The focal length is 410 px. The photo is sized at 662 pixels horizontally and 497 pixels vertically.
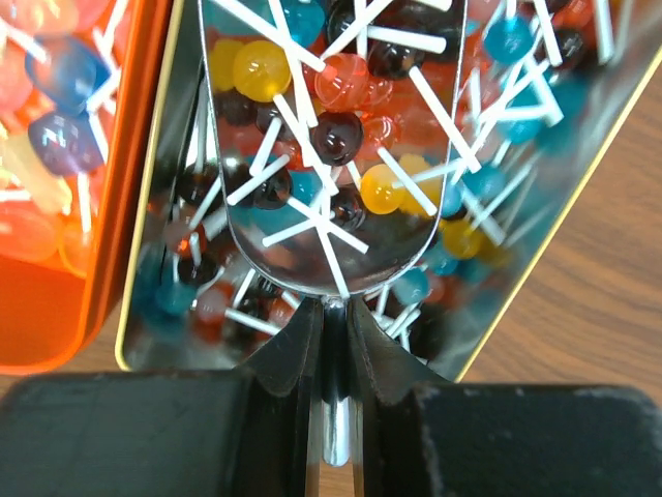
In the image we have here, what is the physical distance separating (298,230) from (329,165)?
2.4 cm

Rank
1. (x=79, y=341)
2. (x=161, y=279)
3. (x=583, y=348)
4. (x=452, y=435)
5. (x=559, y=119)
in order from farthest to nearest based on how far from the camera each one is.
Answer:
(x=583, y=348) > (x=161, y=279) > (x=559, y=119) > (x=79, y=341) > (x=452, y=435)

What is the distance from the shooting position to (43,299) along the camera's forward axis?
14.1 cm

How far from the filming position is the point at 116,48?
0.124m

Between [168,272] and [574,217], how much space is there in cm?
17.4

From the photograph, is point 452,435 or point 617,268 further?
point 617,268

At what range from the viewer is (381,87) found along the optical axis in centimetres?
11.6

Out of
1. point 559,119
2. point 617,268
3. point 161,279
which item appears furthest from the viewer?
point 617,268

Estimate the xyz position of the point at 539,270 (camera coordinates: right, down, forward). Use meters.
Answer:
(0.094, 0.007, 0.191)

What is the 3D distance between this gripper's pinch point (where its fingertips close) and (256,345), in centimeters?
4.7

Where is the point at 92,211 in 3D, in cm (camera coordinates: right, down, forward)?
(-8.8, -1.5, 14.5)

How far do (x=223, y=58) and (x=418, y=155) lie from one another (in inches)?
2.45

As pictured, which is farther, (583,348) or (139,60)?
(583,348)

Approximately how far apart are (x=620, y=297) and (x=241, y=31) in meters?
0.210

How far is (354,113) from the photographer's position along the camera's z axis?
0.118 m

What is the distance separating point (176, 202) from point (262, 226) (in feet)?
0.116

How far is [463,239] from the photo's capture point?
0.507ft

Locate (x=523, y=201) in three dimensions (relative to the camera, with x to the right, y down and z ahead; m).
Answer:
(0.066, -0.019, 0.144)

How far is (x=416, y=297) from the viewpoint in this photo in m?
0.164

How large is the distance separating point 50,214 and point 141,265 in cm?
5.5

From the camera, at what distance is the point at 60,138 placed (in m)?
0.134

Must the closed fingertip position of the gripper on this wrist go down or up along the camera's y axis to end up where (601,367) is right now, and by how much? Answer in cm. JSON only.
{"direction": "down", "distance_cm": 4.4}

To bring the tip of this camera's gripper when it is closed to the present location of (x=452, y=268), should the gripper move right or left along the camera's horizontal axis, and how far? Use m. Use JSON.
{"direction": "right", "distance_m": 0.047}

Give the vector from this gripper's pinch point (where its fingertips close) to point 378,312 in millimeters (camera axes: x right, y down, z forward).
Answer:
(17, 5, 17)

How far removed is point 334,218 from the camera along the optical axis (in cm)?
13.0

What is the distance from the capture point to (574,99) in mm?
132
